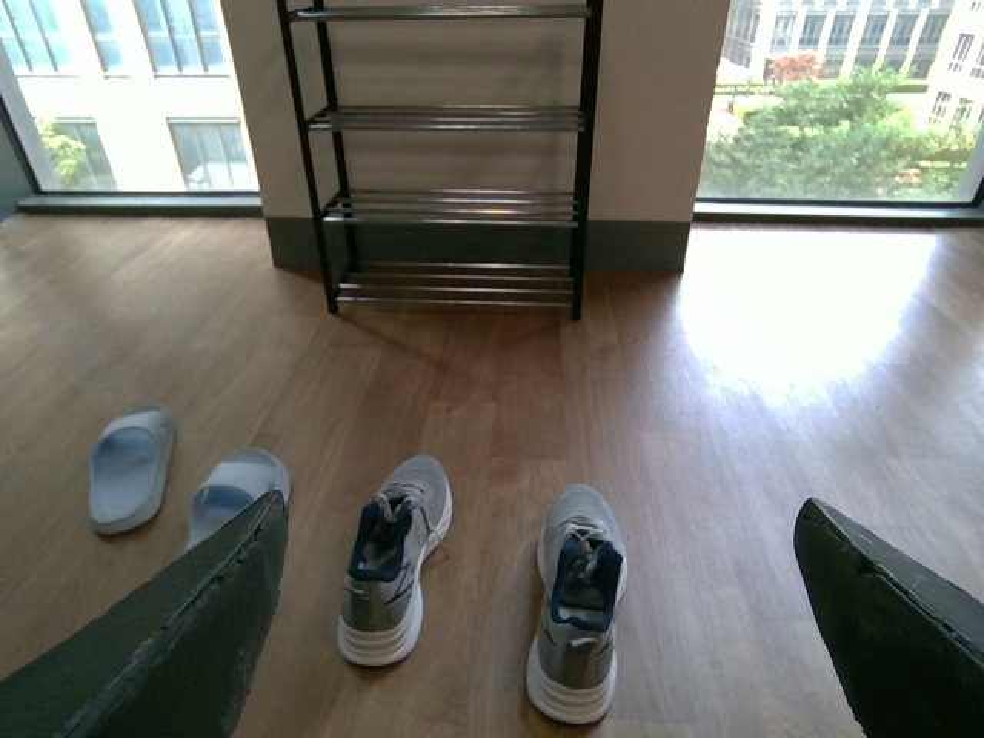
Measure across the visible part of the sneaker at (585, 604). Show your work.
Real size ≈ 6.7 cm
Endpoints: (543, 601), (615, 607)
Size in the image = sqrt((615 - 543)^2 + (607 - 601)^2) = 72 px
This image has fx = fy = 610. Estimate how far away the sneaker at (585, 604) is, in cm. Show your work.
Depth = focal length * real size / size in the image = 610 * 6.7 / 72 = 56.8 cm
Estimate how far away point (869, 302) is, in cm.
129.2
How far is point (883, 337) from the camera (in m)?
1.16
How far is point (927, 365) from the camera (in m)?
1.08
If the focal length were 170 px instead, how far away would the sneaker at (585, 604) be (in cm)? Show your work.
Depth = focal length * real size / size in the image = 170 * 6.7 / 72 = 15.8 cm
